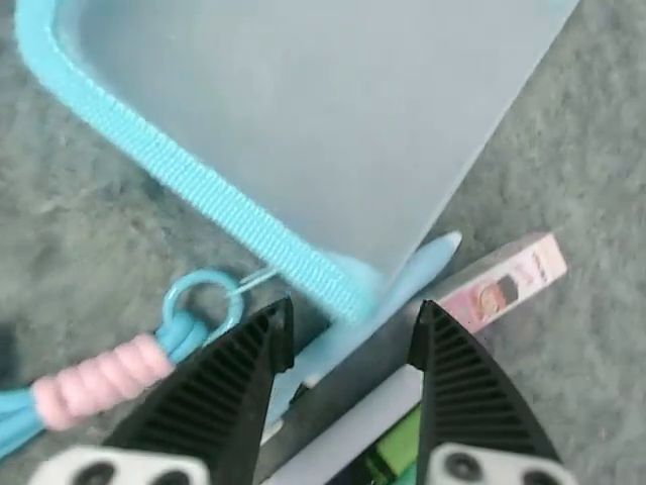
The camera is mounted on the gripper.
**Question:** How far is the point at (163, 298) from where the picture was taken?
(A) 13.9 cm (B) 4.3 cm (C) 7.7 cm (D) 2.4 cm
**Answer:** A

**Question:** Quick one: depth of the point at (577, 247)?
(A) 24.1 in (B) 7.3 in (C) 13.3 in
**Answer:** B

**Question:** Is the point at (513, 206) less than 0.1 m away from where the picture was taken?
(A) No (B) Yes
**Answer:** A

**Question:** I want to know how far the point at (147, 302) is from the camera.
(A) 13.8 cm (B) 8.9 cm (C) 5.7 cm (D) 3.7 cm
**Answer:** A

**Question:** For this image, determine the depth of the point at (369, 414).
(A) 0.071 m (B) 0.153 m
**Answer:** B

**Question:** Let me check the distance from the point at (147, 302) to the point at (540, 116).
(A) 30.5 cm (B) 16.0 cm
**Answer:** B

